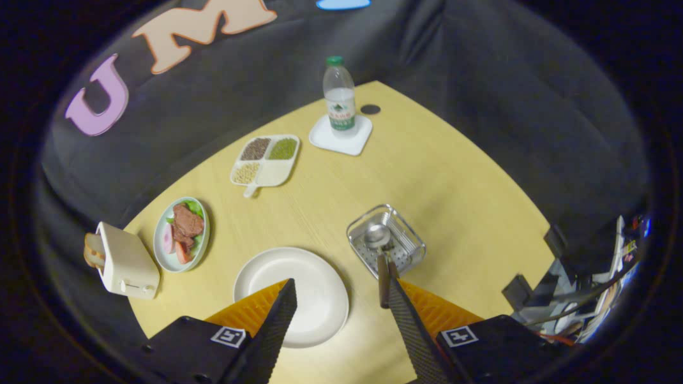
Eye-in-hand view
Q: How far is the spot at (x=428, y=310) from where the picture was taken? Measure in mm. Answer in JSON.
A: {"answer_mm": 85}
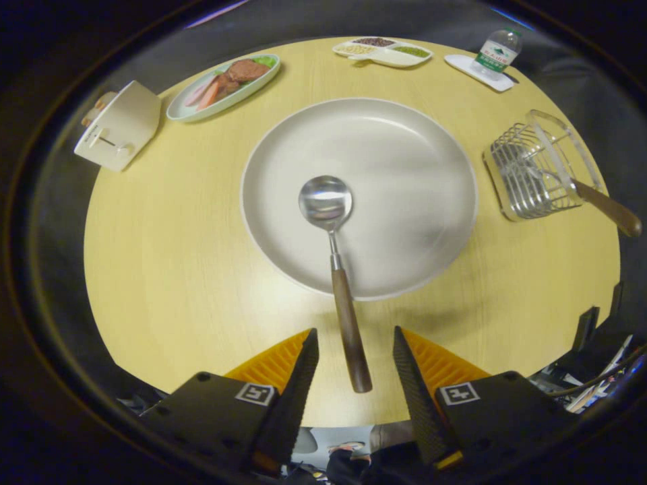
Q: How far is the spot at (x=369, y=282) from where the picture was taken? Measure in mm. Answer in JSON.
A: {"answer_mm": 165}
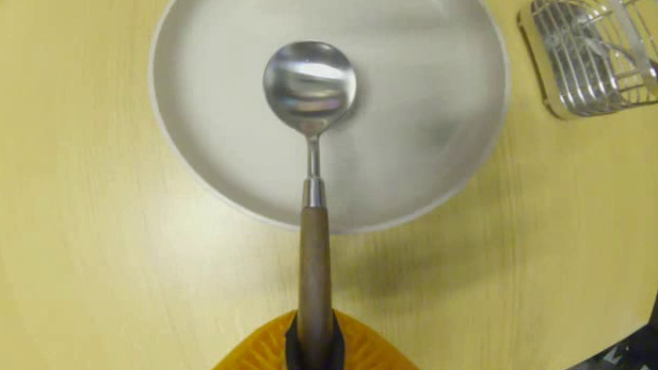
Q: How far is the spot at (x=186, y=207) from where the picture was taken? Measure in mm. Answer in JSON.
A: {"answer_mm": 190}
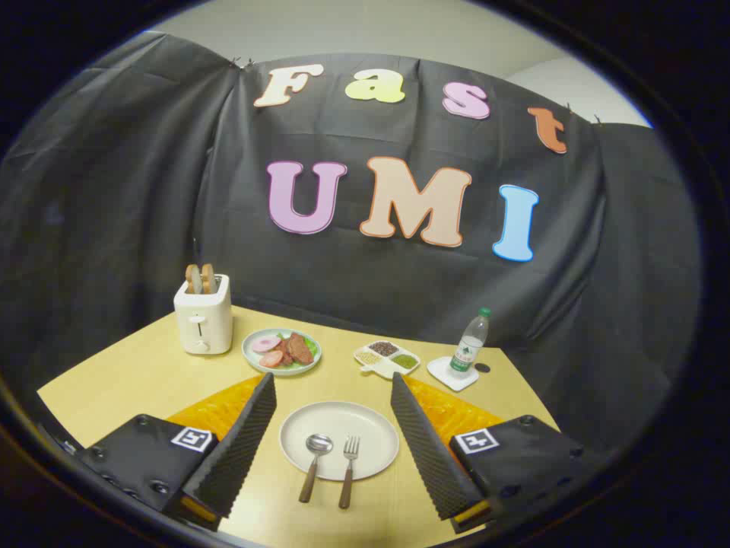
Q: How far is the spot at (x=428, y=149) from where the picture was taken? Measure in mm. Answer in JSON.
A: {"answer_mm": 761}
